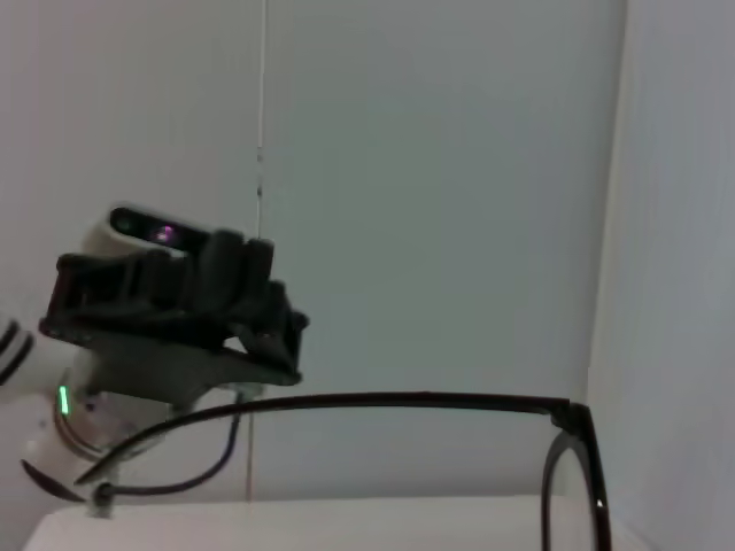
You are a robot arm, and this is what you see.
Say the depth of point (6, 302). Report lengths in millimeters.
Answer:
684 mm.
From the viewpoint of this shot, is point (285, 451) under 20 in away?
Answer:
No.
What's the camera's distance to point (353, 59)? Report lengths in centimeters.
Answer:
70.3 cm.
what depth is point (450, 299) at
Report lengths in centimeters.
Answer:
76.4 cm.
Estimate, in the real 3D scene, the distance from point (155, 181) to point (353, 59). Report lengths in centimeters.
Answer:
23.2 cm.
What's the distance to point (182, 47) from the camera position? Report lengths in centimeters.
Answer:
67.2 cm.
